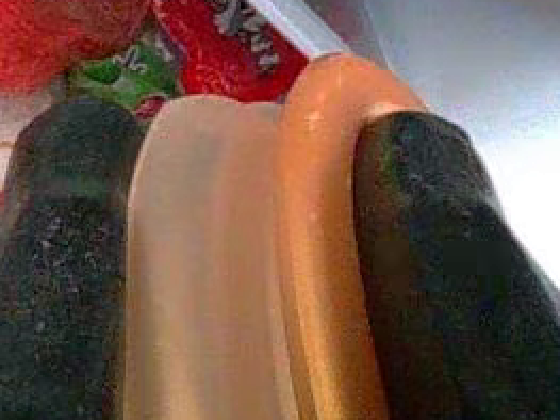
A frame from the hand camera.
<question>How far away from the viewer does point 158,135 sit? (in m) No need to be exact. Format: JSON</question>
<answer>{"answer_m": 0.09}</answer>
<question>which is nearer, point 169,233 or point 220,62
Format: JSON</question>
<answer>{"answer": "point 169,233"}</answer>
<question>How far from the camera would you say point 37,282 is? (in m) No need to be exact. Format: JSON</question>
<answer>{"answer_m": 0.07}</answer>
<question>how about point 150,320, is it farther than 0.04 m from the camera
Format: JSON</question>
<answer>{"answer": true}</answer>
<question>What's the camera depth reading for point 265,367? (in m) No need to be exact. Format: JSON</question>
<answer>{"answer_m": 0.07}</answer>
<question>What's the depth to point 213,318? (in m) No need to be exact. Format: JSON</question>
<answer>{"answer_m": 0.08}</answer>
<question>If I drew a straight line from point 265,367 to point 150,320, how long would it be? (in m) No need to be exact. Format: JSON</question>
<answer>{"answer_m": 0.01}</answer>
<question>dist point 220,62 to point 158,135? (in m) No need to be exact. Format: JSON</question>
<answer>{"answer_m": 0.47}</answer>
